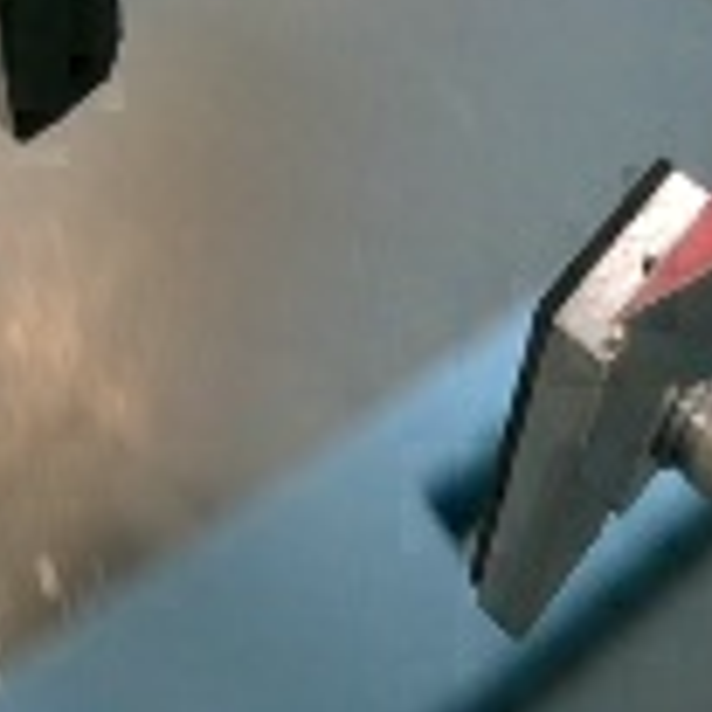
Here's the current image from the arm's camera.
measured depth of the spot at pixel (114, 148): 22.9 centimetres
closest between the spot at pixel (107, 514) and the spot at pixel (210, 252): the spot at pixel (107, 514)
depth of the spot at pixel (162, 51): 24.7 centimetres
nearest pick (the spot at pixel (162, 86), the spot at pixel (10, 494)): the spot at pixel (10, 494)
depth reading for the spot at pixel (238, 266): 21.8 centimetres
